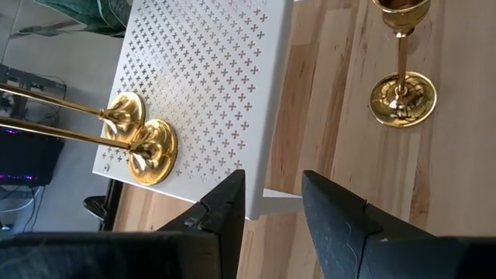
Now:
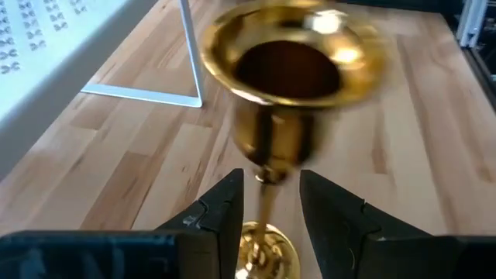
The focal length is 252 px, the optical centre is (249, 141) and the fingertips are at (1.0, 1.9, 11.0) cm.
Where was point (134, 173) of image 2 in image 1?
[302, 59]
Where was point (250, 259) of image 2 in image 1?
[396, 92]
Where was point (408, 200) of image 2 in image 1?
out of view
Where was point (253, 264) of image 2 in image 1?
[399, 95]
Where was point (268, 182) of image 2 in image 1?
[403, 36]
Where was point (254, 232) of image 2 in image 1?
[398, 77]
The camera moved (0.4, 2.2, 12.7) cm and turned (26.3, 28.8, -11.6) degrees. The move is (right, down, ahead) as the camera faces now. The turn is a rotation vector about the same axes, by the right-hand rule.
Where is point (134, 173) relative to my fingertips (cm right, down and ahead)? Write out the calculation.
Same point in image 1: (302, 59)
Lens distortion: small
Corrected for the turn = (302, 59) rotated by (-26.3, -28.8, 11.6) degrees = (175, 178)
Disparity in x = 175 - 134 = 41 px
Pixels from centre = 175 - 249 = -74 px
Depth = (focal length · move right - pixels from centre · move ahead) / disparity = (252 · 0.4 - (-74) · 12.7) / 41 = (100.8 - (-939.8)) / 41 = 1040.6 / 41 = 25.4 cm
Right of the camera = (x - centre x) · depth / focal length = (134 - 249) · 25.4 / 252 = -11.6 cm
Down from the camera = (y - centre y) · depth / focal length = (173 - 141) · 25.4 / 252 = 3.2 cm
From the fingertips = (right, down, depth) - fingertips = (-11.6, 3.2, 25.4) - (1.0, 1.9, 11.0) = (-12.6, 1.3, 14.4) cm
If I closed now, would that point be between the fingertips? no
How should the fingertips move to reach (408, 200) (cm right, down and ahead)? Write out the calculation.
Same point in image 1: out of view, so can't triangulate
Depth ≈ 24.4 cm
Right of the camera = (x - centre x) · depth / focal length = (408 - 249) · 24.4 / 252 = 15.4 cm
Down from the camera = (y - centre y) · depth / focal length = (200 - 141) · 24.4 / 252 = 5.7 cm
From the fingertips = (right, down, depth) - fingertips = (15.4, 5.7, 24.4) - (1.0, 1.9, 11.0) = (14.4, 3.8, 13.4) cm
If I closed now, would that point be between the fingertips? no
